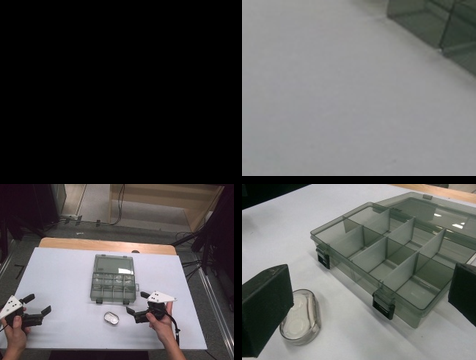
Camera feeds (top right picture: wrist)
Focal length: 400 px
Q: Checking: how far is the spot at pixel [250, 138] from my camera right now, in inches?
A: Somewhere near 7.5 inches.
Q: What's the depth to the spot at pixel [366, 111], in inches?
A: The depth is 9.0 inches.
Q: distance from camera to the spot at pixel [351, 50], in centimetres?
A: The depth is 28.3 centimetres.
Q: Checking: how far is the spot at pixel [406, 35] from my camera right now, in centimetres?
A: 31.5 centimetres.
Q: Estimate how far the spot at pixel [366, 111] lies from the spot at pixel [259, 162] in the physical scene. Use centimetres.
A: Just about 7.3 centimetres.
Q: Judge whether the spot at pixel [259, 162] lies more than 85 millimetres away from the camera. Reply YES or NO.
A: YES.
